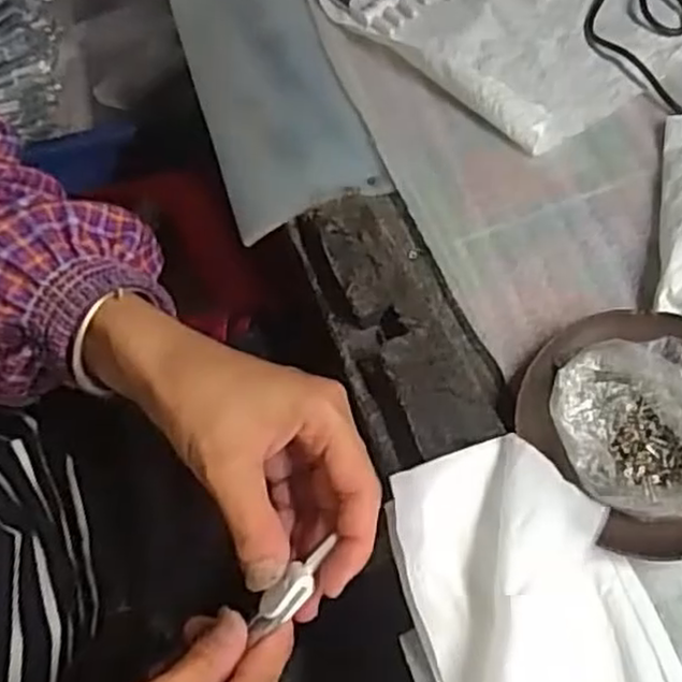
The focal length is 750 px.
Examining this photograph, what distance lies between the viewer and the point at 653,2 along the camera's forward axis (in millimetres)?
466

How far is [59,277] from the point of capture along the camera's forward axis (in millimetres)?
360

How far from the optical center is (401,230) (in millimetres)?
423

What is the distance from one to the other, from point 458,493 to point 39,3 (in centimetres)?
68.9

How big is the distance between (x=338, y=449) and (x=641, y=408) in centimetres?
13.9

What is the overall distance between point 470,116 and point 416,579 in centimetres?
27.2

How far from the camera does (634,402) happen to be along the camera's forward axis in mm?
332

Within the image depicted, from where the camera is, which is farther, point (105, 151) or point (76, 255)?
point (105, 151)

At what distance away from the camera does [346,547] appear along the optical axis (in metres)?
0.323

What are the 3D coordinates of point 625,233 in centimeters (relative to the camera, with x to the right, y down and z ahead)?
(16.1, -6.1, 39.7)

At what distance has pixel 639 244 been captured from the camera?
0.393m

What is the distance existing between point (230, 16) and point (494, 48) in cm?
18.4

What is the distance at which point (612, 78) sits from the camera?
1.451 ft

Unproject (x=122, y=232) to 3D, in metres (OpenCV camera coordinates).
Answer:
(-0.106, -0.056, 0.394)

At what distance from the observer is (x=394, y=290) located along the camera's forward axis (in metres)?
0.383

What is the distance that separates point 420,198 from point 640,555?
22.3 cm

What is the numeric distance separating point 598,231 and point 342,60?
0.208 metres

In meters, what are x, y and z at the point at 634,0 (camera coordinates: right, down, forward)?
(0.202, -0.236, 0.472)

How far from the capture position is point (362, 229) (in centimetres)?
40.4
